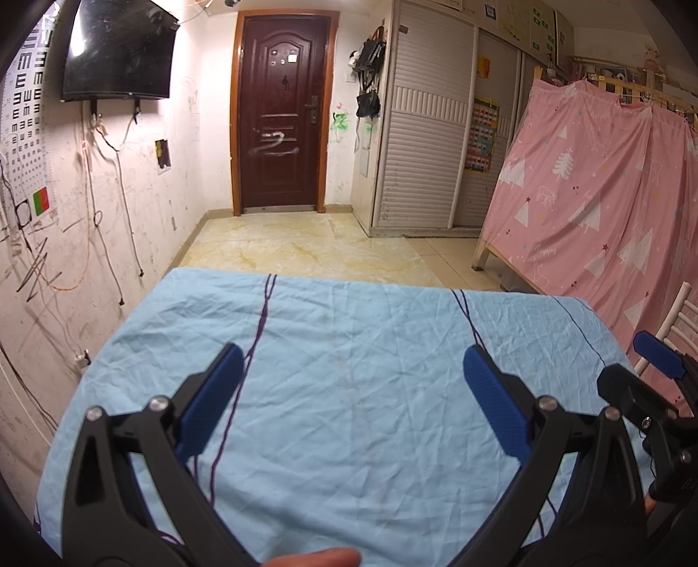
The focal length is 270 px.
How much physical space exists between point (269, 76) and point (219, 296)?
2.461 metres

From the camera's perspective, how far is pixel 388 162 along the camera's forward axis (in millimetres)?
1899

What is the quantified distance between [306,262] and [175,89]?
160.6cm

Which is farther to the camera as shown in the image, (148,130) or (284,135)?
(284,135)

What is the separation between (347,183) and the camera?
2.540m

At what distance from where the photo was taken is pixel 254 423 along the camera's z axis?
148 mm

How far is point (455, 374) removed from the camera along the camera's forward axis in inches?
7.77

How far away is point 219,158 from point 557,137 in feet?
8.705

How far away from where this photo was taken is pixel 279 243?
1992 mm

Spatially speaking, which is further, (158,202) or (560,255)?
(158,202)

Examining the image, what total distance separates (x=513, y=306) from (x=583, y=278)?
1.251 meters

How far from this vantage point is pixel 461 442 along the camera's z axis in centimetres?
14.5

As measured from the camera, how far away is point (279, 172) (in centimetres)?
234.3

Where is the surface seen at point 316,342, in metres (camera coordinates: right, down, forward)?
(-0.030, 0.055, 0.216)

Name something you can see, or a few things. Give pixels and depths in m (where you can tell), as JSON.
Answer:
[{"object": "dark brown panelled door", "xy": [281, 117], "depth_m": 2.069}, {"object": "counter", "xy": [349, 414], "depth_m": 0.163}, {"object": "pink curtain", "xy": [588, 196]}]

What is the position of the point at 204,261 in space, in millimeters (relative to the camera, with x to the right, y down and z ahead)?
(-1047, -101, 1696)

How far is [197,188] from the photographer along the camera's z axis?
1.999 m
